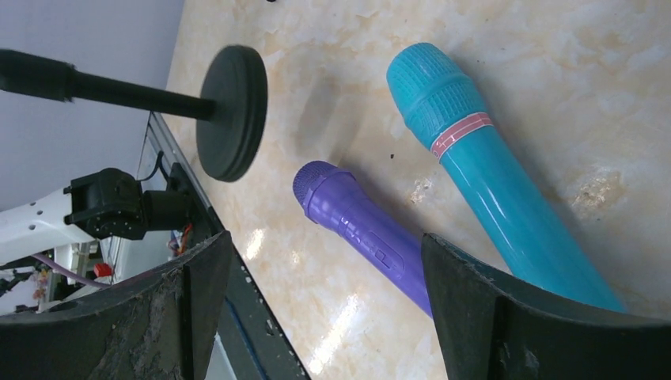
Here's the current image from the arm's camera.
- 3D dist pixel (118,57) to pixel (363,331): 26.3 inches
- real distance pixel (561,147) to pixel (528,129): 0.8 inches
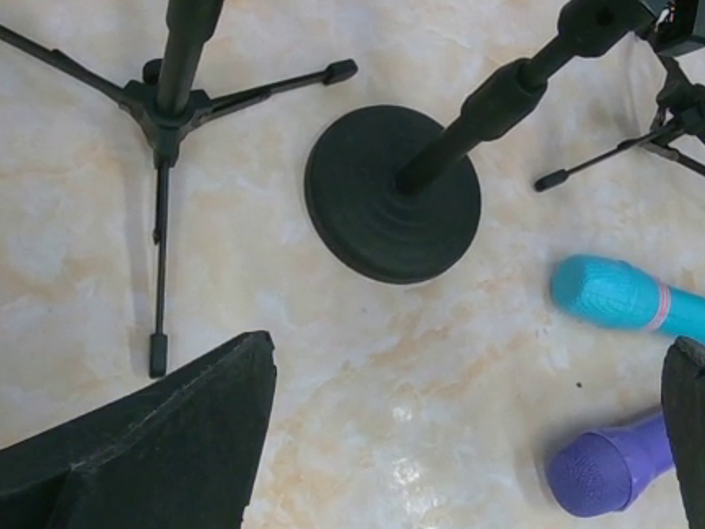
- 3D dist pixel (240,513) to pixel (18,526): 2.6 inches
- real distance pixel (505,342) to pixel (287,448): 5.8 inches
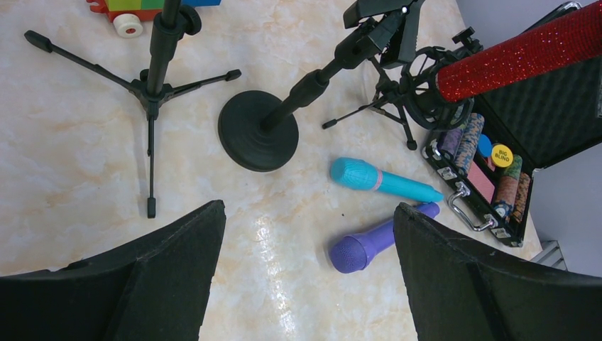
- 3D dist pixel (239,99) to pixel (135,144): 5.2 inches
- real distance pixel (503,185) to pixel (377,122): 13.0 inches
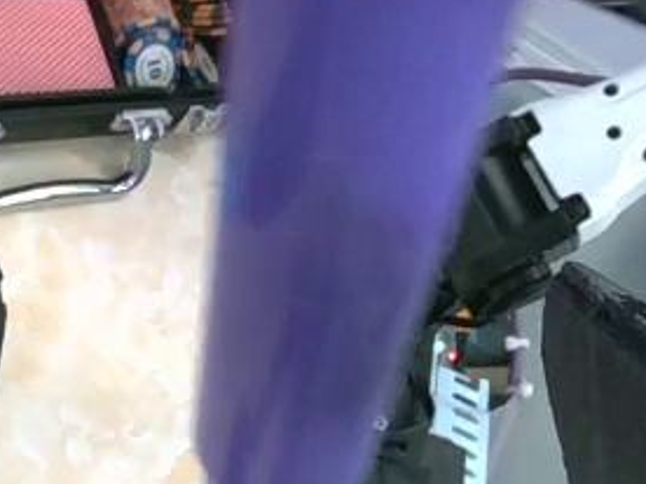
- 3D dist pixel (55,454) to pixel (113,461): 1.1 inches
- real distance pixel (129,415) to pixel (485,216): 7.6 inches
